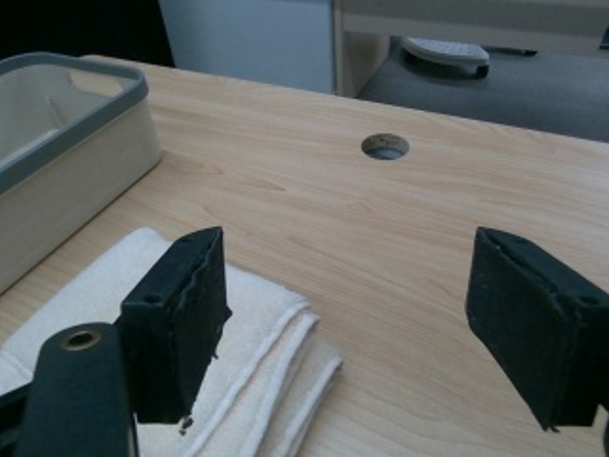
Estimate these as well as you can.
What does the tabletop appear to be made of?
The tabletop appears to be made of light-coloured wood or a wood-effect laminate.

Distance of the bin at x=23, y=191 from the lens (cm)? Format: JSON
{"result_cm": 30.6}

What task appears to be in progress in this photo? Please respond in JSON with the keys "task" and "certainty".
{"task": "possibly picking up or handling the folded white cloth with the gripper", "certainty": "low"}

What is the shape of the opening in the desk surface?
Round.

